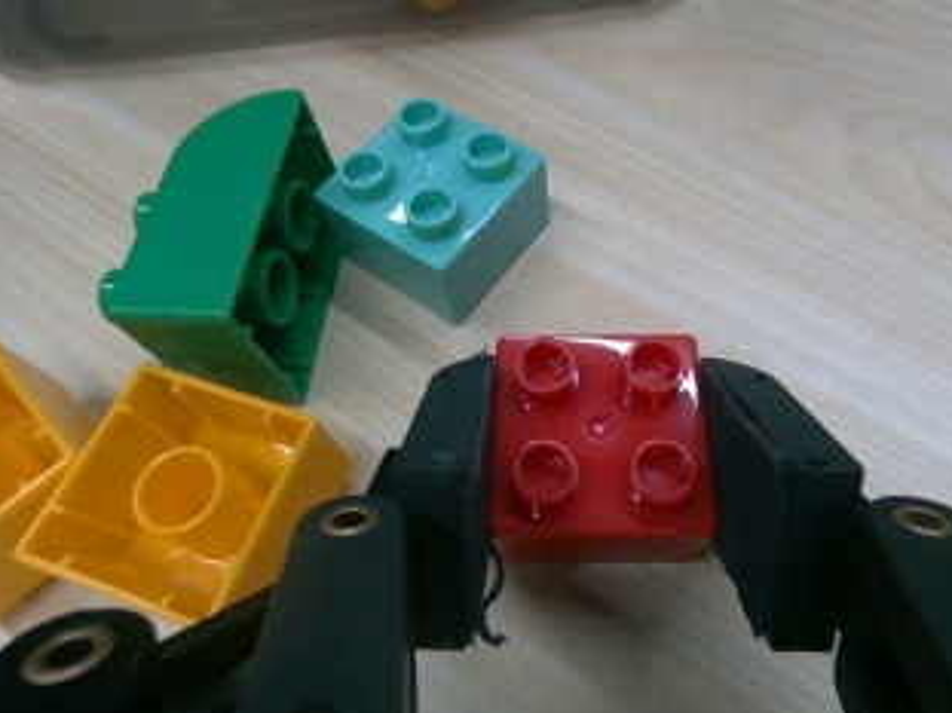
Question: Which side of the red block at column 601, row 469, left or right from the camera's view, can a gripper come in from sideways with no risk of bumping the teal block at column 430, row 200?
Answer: right

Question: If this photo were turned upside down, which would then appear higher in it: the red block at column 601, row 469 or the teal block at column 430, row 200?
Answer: the red block

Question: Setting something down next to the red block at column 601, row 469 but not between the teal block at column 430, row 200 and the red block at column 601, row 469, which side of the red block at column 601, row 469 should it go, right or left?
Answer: right

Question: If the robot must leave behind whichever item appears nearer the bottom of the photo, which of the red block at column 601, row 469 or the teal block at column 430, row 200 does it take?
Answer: the teal block

